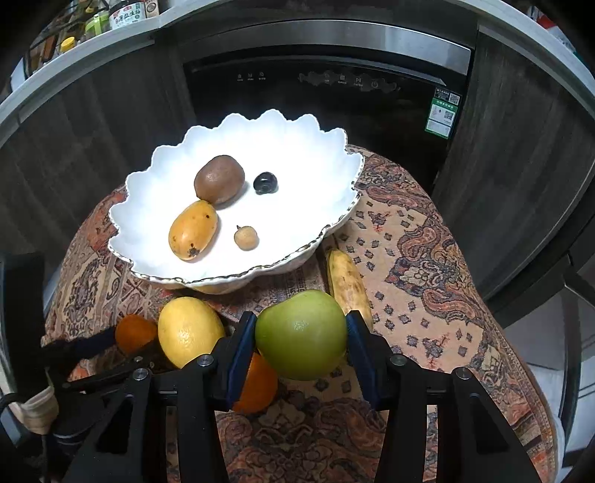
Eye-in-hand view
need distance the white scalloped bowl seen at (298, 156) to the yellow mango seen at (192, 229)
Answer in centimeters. approximately 16.9 cm
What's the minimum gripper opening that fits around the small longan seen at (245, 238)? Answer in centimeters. approximately 2.5 cm
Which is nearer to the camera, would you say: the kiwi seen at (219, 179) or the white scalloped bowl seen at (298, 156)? the kiwi
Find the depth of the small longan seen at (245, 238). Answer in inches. approximately 8.5 in
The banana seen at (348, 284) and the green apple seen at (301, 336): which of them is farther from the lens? the banana
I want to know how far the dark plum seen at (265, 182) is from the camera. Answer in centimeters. approximately 26.1 cm
